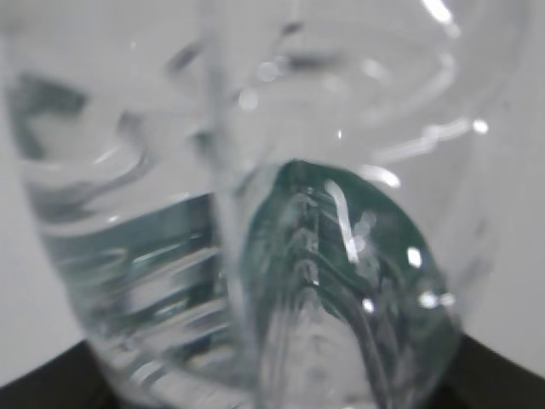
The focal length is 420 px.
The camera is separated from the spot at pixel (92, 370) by 6.9cm.
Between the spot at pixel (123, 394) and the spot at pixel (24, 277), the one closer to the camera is the spot at pixel (123, 394).
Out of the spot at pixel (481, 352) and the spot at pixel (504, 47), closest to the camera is the spot at pixel (481, 352).
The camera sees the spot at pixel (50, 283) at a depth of 31.4cm.
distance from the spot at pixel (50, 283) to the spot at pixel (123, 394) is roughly 28.7cm
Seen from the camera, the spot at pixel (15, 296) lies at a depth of 27.9cm.
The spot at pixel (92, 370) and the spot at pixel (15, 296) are 25.6cm apart.
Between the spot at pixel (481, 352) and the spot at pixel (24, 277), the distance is 29.8cm.
